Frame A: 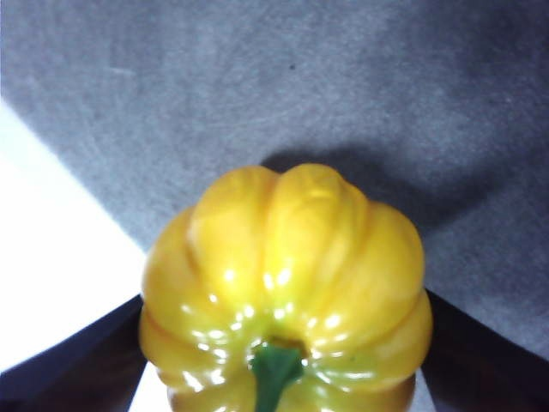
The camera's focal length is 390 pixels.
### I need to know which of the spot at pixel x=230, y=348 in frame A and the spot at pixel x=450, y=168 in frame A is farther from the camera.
the spot at pixel x=450, y=168 in frame A

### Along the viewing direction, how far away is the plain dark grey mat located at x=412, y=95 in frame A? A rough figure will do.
around 118 millimeters

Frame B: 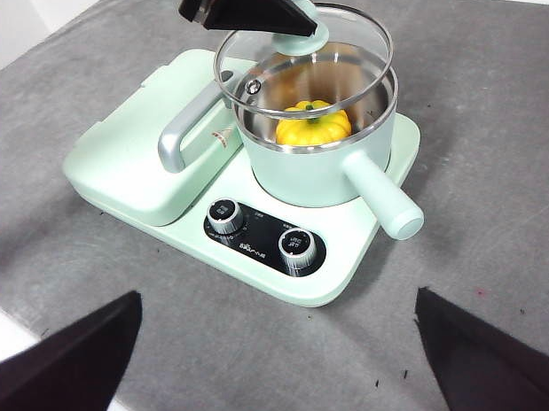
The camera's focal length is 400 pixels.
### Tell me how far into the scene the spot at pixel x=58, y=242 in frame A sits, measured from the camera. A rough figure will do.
around 155 millimeters

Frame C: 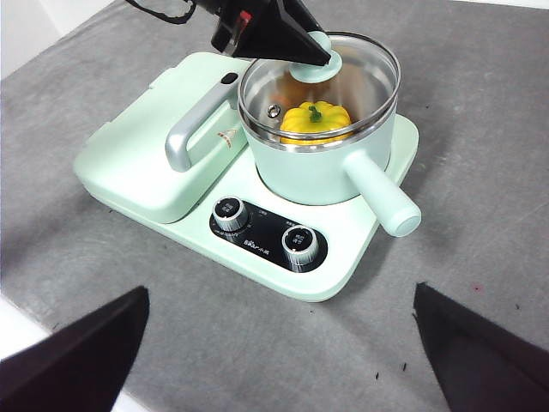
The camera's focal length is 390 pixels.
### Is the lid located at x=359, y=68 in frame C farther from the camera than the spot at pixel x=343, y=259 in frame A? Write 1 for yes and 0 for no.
1

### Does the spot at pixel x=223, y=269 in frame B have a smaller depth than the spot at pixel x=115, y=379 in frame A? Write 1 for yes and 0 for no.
0

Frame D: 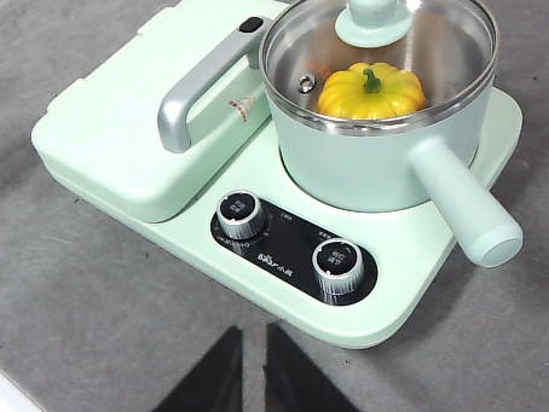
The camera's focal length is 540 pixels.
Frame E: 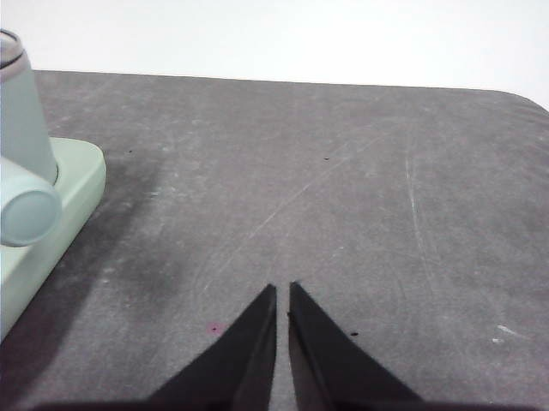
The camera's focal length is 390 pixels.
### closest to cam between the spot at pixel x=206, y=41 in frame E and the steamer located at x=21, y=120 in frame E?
the steamer located at x=21, y=120 in frame E

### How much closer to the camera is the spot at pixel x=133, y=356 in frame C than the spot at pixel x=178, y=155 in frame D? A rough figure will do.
307 millimeters

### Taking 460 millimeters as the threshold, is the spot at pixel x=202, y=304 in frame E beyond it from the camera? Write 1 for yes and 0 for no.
0

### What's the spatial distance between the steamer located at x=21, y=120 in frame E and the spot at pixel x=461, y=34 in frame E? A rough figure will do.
around 646 millimeters

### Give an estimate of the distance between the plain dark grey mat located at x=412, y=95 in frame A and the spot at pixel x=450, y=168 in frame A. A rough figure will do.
around 26 millimeters

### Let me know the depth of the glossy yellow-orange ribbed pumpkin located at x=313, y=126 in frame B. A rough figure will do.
around 398 millimeters

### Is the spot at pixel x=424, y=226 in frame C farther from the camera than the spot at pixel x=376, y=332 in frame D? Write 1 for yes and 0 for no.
1

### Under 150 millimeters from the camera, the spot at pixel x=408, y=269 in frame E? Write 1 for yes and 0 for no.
0

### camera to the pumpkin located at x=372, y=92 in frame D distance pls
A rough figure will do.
around 398 millimeters

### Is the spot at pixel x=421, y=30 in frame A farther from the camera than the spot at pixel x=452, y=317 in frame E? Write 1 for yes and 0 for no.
0

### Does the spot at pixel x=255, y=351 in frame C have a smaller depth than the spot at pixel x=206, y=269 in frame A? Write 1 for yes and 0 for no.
0

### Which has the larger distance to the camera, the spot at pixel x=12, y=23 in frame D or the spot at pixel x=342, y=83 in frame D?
the spot at pixel x=12, y=23 in frame D

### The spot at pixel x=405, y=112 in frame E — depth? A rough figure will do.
around 591 millimeters

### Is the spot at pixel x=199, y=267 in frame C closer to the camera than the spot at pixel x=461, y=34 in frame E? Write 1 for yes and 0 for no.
1

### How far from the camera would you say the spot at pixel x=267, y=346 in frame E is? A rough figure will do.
around 95 millimeters

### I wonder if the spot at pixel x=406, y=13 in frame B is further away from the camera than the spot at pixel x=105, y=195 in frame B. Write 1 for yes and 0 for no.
1

